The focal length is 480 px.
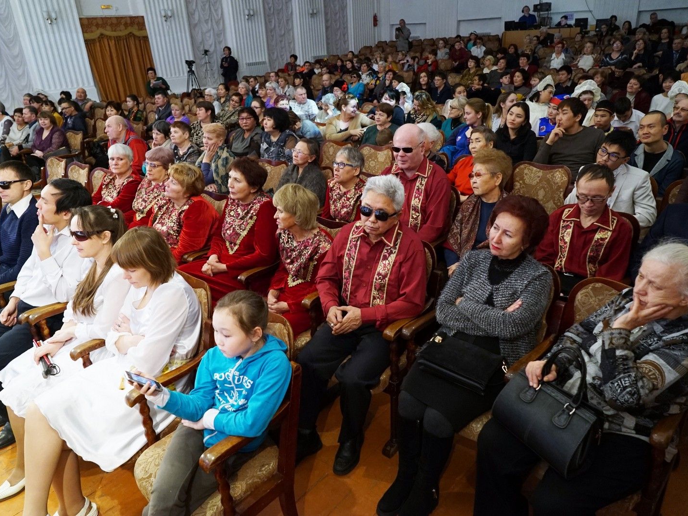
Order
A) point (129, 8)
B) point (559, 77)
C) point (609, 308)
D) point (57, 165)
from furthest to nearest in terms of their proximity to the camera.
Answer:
point (129, 8) > point (559, 77) > point (57, 165) > point (609, 308)

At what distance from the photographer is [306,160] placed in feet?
12.2

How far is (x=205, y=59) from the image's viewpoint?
507 inches

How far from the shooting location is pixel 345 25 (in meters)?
15.9

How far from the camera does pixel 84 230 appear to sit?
7.26ft

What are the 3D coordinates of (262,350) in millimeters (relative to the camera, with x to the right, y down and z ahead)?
(-283, 320, 1650)

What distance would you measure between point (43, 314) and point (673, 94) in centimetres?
679

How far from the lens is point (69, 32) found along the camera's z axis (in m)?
10.3

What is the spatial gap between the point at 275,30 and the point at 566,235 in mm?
13773

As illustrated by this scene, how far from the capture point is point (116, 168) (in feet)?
13.3

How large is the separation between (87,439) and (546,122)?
4950 mm

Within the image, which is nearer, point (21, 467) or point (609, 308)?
point (609, 308)

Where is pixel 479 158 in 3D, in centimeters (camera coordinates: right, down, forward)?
(81, -59, 286)

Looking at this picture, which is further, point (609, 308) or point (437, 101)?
point (437, 101)

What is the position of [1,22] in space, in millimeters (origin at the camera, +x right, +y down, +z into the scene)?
(-6993, -4813, 9660)

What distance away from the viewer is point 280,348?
169 centimetres

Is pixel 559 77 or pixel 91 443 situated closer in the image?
pixel 91 443

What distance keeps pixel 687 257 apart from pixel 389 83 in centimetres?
761

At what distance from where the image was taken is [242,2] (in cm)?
1301

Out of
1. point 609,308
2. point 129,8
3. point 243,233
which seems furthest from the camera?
point 129,8

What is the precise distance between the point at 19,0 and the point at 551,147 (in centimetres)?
1081

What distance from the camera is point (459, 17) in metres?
15.1

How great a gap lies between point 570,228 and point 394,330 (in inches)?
45.9
